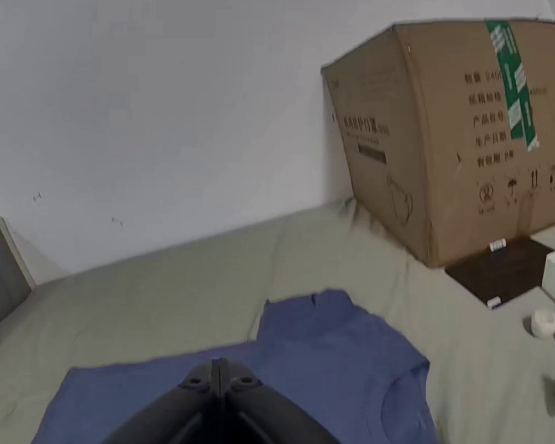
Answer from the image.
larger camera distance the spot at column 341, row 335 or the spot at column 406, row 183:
spot at column 406, row 183
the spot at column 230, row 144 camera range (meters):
1.11
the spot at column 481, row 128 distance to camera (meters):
0.54
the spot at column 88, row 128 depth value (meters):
1.02
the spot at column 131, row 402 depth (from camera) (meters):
0.44
